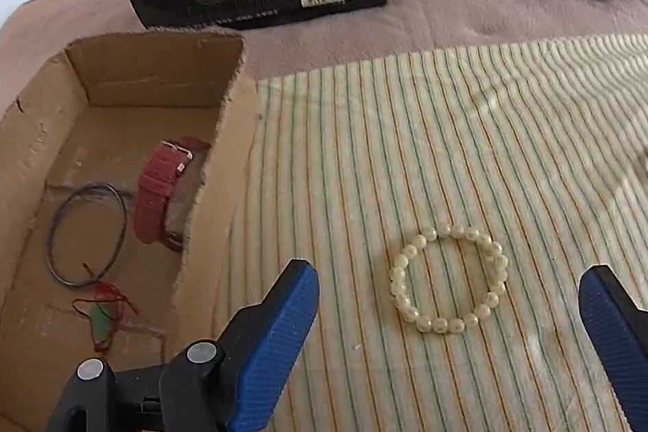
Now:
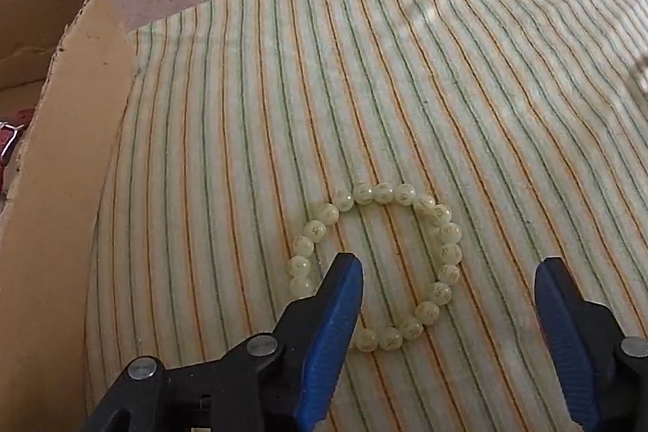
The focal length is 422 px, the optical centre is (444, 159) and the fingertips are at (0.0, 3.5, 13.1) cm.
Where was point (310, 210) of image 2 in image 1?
[405, 237]
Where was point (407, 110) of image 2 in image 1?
[474, 175]
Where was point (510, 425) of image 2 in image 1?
[530, 394]
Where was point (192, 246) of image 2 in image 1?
[316, 255]
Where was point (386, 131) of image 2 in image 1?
[459, 189]
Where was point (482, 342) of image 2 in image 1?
[516, 335]
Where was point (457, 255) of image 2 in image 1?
[504, 276]
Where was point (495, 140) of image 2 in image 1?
[535, 202]
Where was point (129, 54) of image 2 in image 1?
[254, 102]
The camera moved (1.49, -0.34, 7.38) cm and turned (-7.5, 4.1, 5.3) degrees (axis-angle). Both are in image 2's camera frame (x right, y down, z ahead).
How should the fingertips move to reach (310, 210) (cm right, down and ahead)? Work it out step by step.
Same point in image 1: (405, 237)
Lens distortion: small
Without the rotation = (405, 237) rotated by (7.5, -4.1, -5.3) degrees = (380, 186)
Parallax in x = 380 - 310 = 70 px
Pixels from centre = 380 - 444 = -64 px
Depth = (focal length × move right - pixels from centre × move ahead) / parallax = (422 × 1.49 - (-64) × 7.38) / 70 = (628.78 - (-472.32)) / 70 = 1101.1 / 70 = 15.7 cm
Right of the camera ≈ -5.2 cm
Down from the camera ≈ 2.0 cm
From the fingertips = (right, down, depth) - fingertips = (-5.2, 2.0, 15.7) - (0.0, 3.5, 13.1) = (-5.2, -1.5, 2.6) cm
Is that point where the fingertips would close? no
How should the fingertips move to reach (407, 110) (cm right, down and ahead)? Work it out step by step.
Same point in image 1: (474, 175)
Lens distortion: small
Without the rotation = (474, 175) rotated by (7.5, -4.1, -5.3) degrees = (443, 118)
Parallax in x = 443 - 407 = 36 px
Pixels from centre = 443 - 444 = -1 px
Depth = (focal length × move right - pixels from centre × move ahead) / parallax = (422 × 1.49 - (-1) × 7.38) / 36 = (628.78 - (-7.38)) / 36 = 636.16 / 36 = 17.7 cm
Right of the camera = (x - centre x) × depth / focal length = (407 - 444) × 17.7 / 422 = -1.6 cm
Down from the camera = (y - centre y) × depth / focal length = (110 - 159) × 17.7 / 422 = -2.1 cm
From the fingertips = (right, down, depth) - fingertips = (-1.6, -2.1, 17.7) - (0.0, 3.5, 13.1) = (-1.6, -5.6, 4.6) cm
Is that point where the fingertips would close? no
